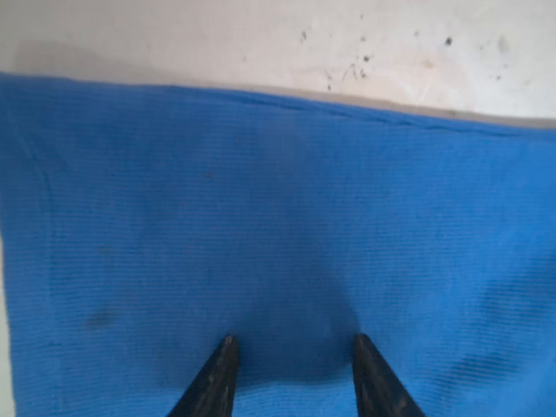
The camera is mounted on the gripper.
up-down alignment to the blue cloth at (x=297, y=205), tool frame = 4.8cm up
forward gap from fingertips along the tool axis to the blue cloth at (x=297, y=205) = 2.1cm
